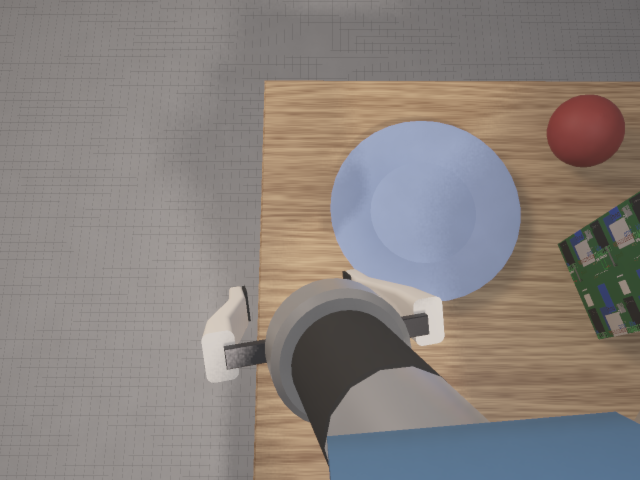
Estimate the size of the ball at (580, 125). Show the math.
Physical span ≈ 6.4 cm
Edge pixels: (560, 105), (611, 156)
Apparent span = √((611 - 560)² + (156 - 105)²) = 72 px
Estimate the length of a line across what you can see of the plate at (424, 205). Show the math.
Physical span ≈ 17.5 cm
Edge pixels: (336, 177), (517, 235)
Apparent span = √((517 - 336)² + (235 - 177)²) = 190 px
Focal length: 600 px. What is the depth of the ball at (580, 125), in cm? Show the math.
Depth = focal length · physical span / apparent span = 600 · 6.4 / 72 = 53.3 cm
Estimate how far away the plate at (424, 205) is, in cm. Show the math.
Depth = focal length · physical span / apparent span = 600 · 17.5 / 190 = 55.3 cm
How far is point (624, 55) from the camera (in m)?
1.359
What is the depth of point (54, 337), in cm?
119.6
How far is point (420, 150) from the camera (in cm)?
57.6
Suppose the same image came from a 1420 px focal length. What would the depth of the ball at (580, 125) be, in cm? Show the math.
Depth = focal length · physical span / apparent span = 1420 · 6.4 / 72 = 126.2 cm
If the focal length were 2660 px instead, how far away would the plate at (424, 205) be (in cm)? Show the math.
Depth = focal length · physical span / apparent span = 2660 · 17.5 / 190 = 245.0 cm
